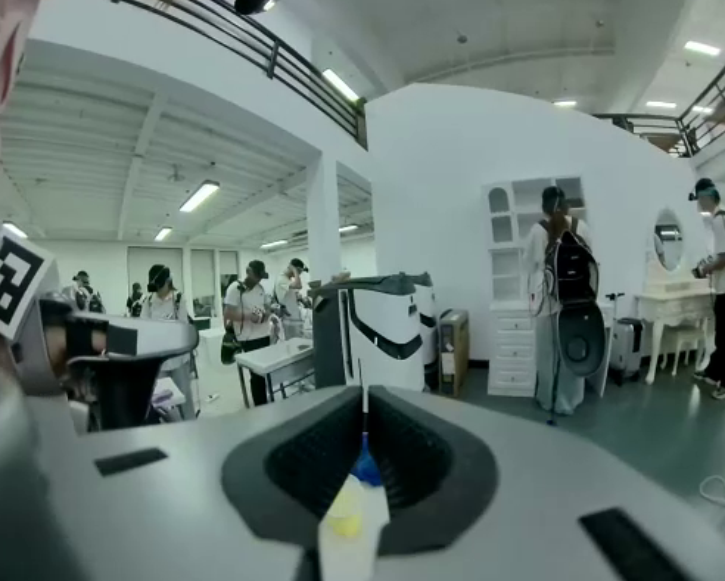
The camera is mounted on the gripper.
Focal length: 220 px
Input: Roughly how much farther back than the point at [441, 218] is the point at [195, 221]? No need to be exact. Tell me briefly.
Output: Depth difference is 1.7m.
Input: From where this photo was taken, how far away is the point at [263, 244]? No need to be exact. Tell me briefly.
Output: Somewhere near 5.5m.
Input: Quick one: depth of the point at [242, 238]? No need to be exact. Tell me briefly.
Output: Roughly 5.5m.
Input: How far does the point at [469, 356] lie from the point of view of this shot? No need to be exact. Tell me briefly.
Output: Roughly 2.1m.
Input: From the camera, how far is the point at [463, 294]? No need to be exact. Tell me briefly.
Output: Its depth is about 2.1m.
